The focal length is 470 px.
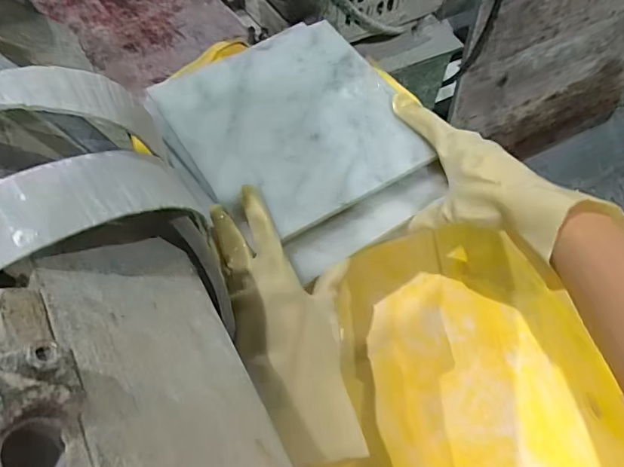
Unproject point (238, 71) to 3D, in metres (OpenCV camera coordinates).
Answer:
(-0.070, -0.156, 0.445)

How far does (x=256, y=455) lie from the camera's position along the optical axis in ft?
0.647

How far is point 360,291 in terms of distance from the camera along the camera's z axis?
43.2 cm

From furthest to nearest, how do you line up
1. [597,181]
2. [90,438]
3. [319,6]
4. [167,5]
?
1. [597,181]
2. [167,5]
3. [319,6]
4. [90,438]

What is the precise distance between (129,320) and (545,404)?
1.158 feet

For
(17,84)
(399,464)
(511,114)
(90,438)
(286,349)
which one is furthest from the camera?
(511,114)

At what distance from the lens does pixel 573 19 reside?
112.1 centimetres

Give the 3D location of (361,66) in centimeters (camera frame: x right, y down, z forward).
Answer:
(4.8, -16.4, 45.7)

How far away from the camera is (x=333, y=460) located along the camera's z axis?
0.284 m

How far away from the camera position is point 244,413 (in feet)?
0.680

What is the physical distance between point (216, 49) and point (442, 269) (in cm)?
38.4

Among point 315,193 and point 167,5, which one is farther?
point 167,5

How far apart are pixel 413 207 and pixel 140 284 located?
0.256 metres

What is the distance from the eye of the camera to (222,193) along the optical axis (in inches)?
14.83

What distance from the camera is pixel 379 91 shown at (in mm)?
441

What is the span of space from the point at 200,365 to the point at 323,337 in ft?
0.403

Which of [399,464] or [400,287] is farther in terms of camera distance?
[400,287]

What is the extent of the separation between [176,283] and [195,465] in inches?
3.47

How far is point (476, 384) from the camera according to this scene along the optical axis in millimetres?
400

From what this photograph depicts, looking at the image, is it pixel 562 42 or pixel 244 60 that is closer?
pixel 244 60

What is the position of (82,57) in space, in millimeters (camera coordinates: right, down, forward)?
(-160, -123, 326)

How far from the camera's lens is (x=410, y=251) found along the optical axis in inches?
18.07

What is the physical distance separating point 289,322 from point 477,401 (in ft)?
0.638
